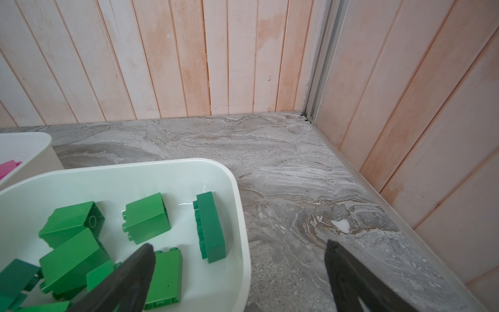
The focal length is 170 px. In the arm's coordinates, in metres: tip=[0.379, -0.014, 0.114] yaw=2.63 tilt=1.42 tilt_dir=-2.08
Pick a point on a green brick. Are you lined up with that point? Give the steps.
Green brick: at (212, 241)
Going straight down, the gripper lands at: (236, 280)
Offset right in the picture ≈ -0.024 m
Offset up in the picture ≈ 0.044 m
Picture right, in the arm's axes = (cos(yaw), sin(yaw)) = (cos(2.63), sin(2.63)) = (-0.872, 0.490)
Picture up, in the arm's axes = (-sin(yaw), cos(yaw)) = (-0.490, -0.872)
Move = offset right × picture right + offset up × picture up = -0.024 × (-0.872, 0.490) + 0.044 × (-0.490, -0.872) = (-0.001, -0.050) m
Target = tip + move = (0.379, -0.014) + (-0.001, -0.050) = (0.378, -0.064) m
Distance to move = √((-0.001)² + (-0.050)²) = 0.050 m
Lined up (within 0.02 m)? 0.050 ≥ 0.02, so no
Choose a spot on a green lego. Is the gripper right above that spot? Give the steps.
Green lego: at (144, 213)
Going straight down, the gripper lands at: (236, 280)
Offset right in the picture ≈ -0.102 m
Offset up in the picture ≈ 0.073 m
Picture right, in the arm's axes = (cos(yaw), sin(yaw)) = (cos(2.63), sin(2.63)) = (-0.872, 0.490)
Picture up, in the arm's axes = (-sin(yaw), cos(yaw)) = (-0.490, -0.872)
Move = offset right × picture right + offset up × picture up = -0.102 × (-0.872, 0.490) + 0.073 × (-0.490, -0.872) = (0.053, -0.114) m
Target = tip + move = (0.379, -0.014) + (0.053, -0.114) = (0.432, -0.128) m
Distance to move = √(0.053² + (-0.114)²) = 0.126 m
Lined up (within 0.02 m)? 0.126 ≥ 0.02, so no
